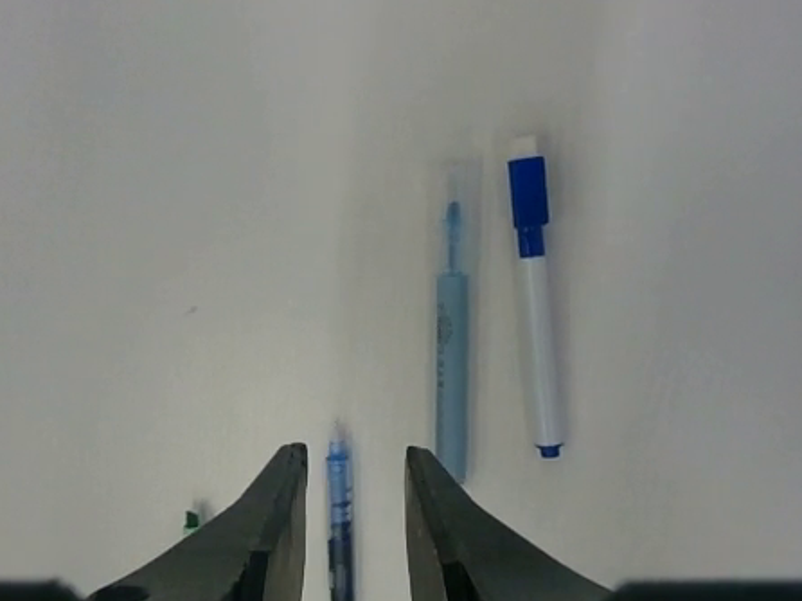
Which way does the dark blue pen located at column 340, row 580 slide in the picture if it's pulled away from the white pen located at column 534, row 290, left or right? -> left
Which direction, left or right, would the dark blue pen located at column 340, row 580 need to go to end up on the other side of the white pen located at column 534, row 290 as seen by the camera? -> right
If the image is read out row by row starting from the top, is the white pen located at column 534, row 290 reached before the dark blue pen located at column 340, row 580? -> yes
